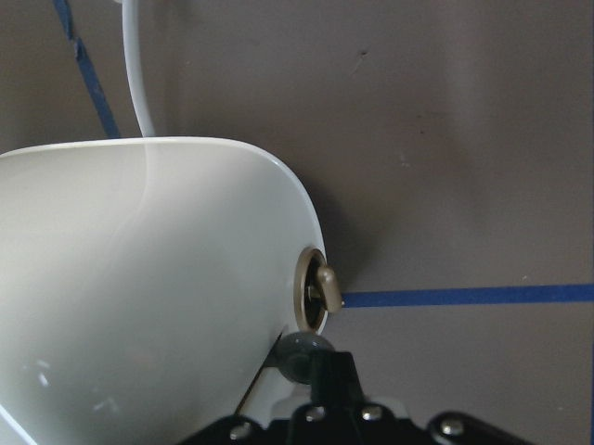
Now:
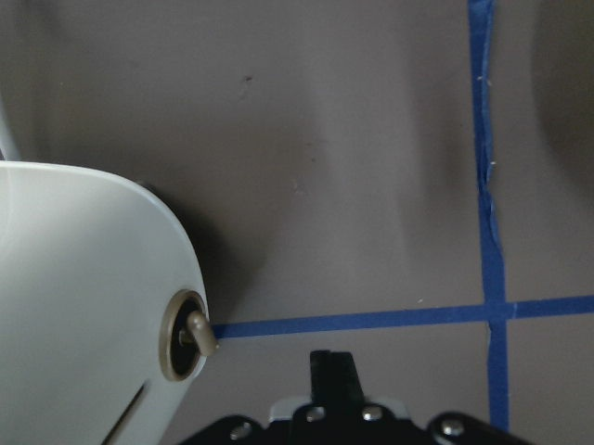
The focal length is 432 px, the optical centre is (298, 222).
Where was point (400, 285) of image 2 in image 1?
[504, 260]
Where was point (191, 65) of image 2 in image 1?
[311, 43]
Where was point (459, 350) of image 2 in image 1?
[563, 331]
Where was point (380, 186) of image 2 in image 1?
[489, 158]
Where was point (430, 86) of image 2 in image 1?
[549, 56]
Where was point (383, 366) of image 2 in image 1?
[480, 344]
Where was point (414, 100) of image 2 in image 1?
[531, 71]
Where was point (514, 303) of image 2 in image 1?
out of view
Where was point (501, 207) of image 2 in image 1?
out of view
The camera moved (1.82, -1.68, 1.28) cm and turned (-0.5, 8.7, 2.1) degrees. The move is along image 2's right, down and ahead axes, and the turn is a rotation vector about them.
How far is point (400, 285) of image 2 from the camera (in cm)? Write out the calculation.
Match in image 1: (504, 260)
Lens distortion: small
Corrected for the turn = (504, 260) rotated by (0.5, -8.7, -2.1) degrees = (429, 248)
Disparity in y = 248 - 285 = -37 px
Pixels from centre = 248 - 222 = 26 px
Depth = (focal length × move down - pixels from centre × move ahead) / disparity = (432 × (-1.68) - 26 × 1.28) / (-37) = (-725.76 - 33.28) / (-37) = -759.04 / (-37) = 20.5 cm
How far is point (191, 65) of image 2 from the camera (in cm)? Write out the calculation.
Match in image 1: (311, 43)
Lens distortion: small
Corrected for the turn = (311, 43) rotated by (0.5, -8.7, -2.1) degrees = (238, 38)
Disparity in x = 238 - 191 = 47 px
Pixels from centre = 238 - 298 = -60 px
Depth = (focal length × move right - pixels from centre × move ahead) / disparity = (432 × 1.82 - (-60) × 1.28) / 47 = (786.24 - (-76.8)) / 47 = 863.04 / 47 = 18.4 cm
